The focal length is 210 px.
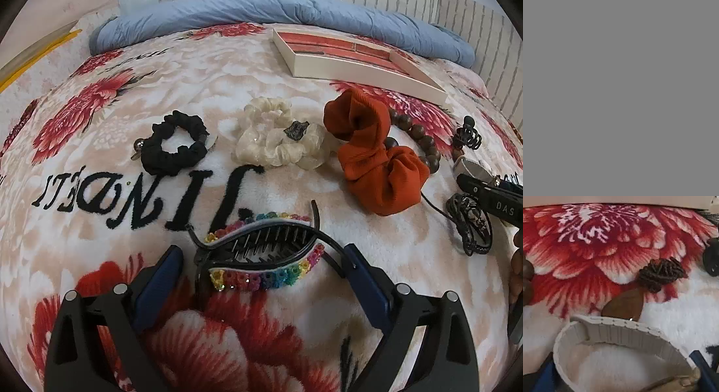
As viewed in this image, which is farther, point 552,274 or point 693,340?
point 552,274

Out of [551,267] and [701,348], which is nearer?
[701,348]

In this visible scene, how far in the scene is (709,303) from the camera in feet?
0.497

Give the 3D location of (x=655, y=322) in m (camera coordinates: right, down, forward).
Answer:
(0.023, 0.019, 0.140)

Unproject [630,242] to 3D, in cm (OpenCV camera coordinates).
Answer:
(0.9, -4.8, 19.3)

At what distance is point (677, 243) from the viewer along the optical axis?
19.7cm

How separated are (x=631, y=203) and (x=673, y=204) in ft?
0.166

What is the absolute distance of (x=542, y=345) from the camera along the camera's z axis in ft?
0.407

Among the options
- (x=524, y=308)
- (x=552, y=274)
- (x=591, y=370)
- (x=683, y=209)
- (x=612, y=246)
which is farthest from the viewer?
(x=683, y=209)

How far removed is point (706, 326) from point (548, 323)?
0.355 ft

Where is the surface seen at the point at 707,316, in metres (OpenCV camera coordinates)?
(0.063, 0.016, 0.144)

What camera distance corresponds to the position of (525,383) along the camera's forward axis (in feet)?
0.256

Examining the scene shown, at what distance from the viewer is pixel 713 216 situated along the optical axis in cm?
23.4

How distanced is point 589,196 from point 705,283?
0.157 meters

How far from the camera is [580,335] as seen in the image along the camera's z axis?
12.2 centimetres

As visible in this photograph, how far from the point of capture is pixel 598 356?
0.123 metres

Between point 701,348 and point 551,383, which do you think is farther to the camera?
point 701,348

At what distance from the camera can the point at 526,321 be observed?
0.134 m

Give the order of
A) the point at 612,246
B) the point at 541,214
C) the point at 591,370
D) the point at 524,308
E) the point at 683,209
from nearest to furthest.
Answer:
the point at 591,370, the point at 524,308, the point at 612,246, the point at 541,214, the point at 683,209

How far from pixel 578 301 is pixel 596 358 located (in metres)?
0.044

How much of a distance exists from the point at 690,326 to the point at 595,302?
6.8 centimetres

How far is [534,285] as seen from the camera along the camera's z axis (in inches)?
6.02

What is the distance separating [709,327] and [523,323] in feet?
0.423
